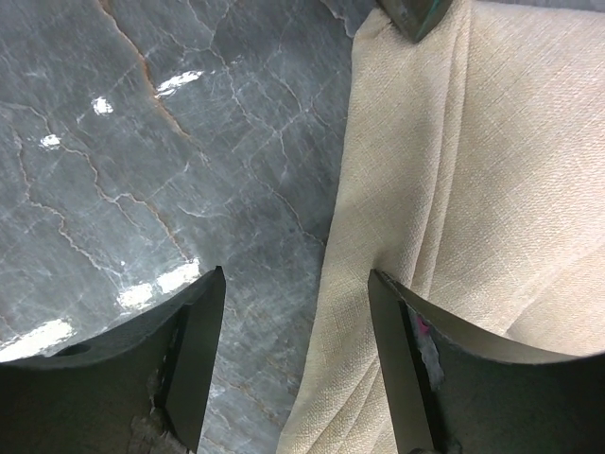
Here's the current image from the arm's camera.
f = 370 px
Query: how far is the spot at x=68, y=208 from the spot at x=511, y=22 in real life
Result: Best guess: 184 mm.
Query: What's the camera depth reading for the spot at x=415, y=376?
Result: The depth is 91 mm.
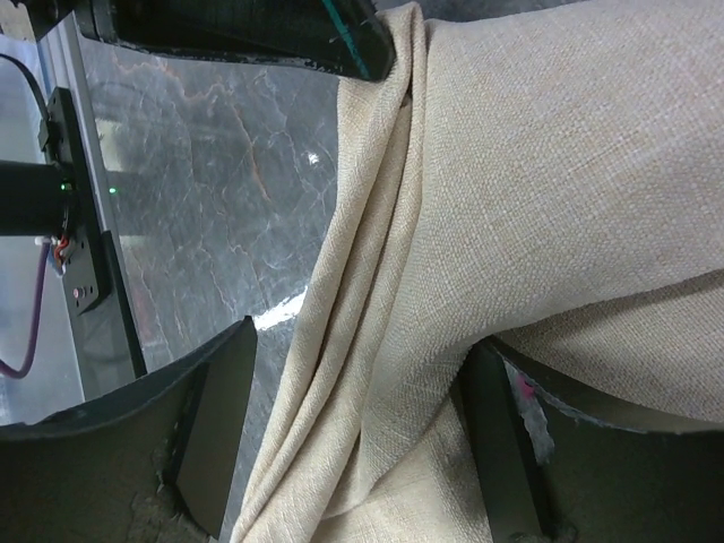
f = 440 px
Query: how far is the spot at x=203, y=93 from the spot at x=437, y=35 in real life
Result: Best guess: 169 mm.
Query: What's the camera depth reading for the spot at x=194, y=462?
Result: The depth is 94 mm.
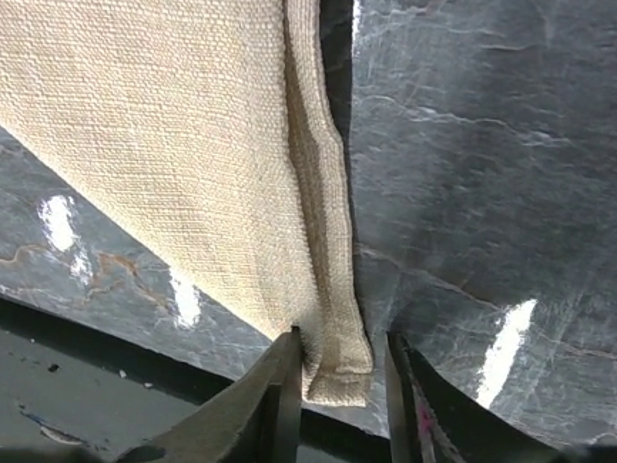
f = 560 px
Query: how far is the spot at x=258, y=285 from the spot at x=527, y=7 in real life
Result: Best guess: 92 mm.
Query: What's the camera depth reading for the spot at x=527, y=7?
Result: The depth is 90 mm.
